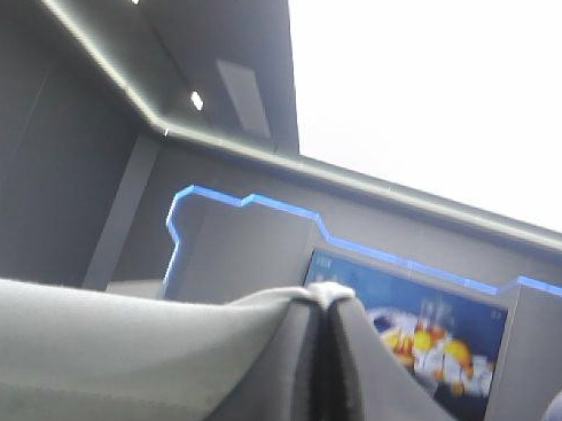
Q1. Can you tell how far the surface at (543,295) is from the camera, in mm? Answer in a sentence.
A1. The surface at (543,295) sits 4993 mm from the camera.

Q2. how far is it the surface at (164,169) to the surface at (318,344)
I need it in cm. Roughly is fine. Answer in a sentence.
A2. A straight line from the surface at (164,169) to the surface at (318,344) would be 594 cm long.

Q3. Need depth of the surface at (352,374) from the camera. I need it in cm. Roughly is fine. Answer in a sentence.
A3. The surface at (352,374) sits 9 cm from the camera.

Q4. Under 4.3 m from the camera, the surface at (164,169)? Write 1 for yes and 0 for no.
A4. 0

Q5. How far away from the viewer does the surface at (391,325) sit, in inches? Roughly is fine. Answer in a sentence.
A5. In camera coordinates, the surface at (391,325) has a depth of 208 in.

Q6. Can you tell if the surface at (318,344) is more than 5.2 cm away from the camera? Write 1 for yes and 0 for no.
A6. 1

